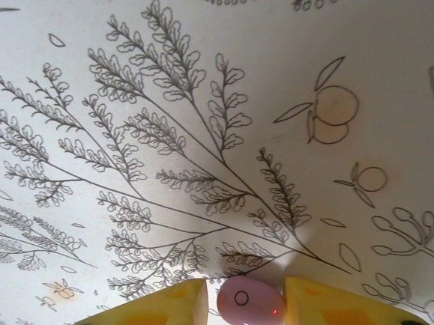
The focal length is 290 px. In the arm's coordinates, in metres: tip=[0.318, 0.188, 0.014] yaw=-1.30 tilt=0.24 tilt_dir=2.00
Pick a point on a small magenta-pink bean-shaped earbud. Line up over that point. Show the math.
Small magenta-pink bean-shaped earbud: at (251, 306)
Going straight down, the gripper lands at: (245, 290)
Gap right in the picture ≈ 0.003 m
Gap up in the picture ≈ -0.001 m
Picture right, in the arm's axes = (cos(yaw), sin(yaw)) = (cos(-1.30), sin(-1.30)) = (0.267, -0.964)
Picture up, in the arm's axes = (-sin(yaw), cos(yaw)) = (0.964, 0.267)
Move = gap right * picture right + gap up * picture up = 0.003 * (0.267, -0.964) + (-0.001) * (0.964, 0.267) = (0.000, -0.003) m
New position = tip + move = (0.318, 0.188) + (0.000, -0.003) = (0.318, 0.185) m
Length of the move = sqrt(0.000^2 + (-0.003)^2) = 0.003 m
Lined up already (within 0.02 m)? 0.003 < 0.02, so yes
